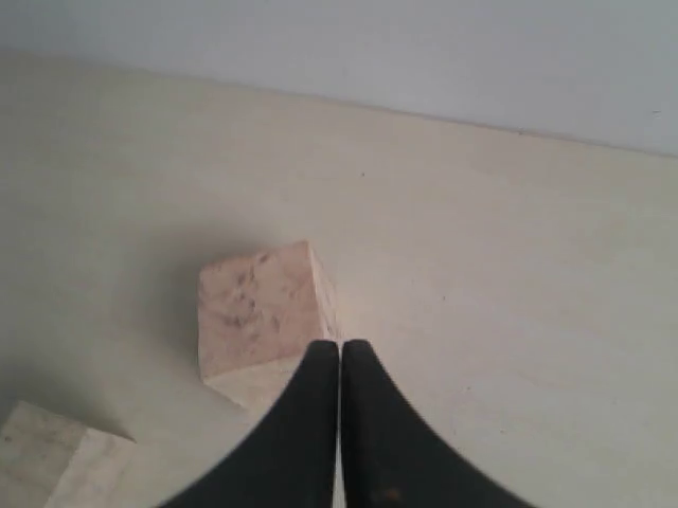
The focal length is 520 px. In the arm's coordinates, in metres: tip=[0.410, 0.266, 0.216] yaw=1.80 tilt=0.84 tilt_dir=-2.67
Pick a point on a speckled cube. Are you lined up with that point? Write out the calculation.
Speckled cube: at (260, 307)
Where the gripper would land if it went straight down: (426, 449)
Offset right in the image ≈ -0.086 m
Offset up in the image ≈ 0.071 m
Image right, in the arm's axes = (cos(yaw), sin(yaw)) = (cos(1.80), sin(1.80)) = (-0.227, 0.974)
Image up, in the arm's axes = (-sin(yaw), cos(yaw)) = (-0.974, -0.227)
Move = offset right × image right + offset up × image up = -0.086 × (-0.227, 0.974) + 0.071 × (-0.974, -0.227) = (-0.050, -0.100) m
Goal = tip + move = (0.410, 0.266) + (-0.050, -0.100) = (0.360, 0.166) m
Distance to move = √((-0.050)² + (-0.100)²) = 0.112 m
Lined up (within 0.02 m)? 0.112 ≥ 0.02, so no
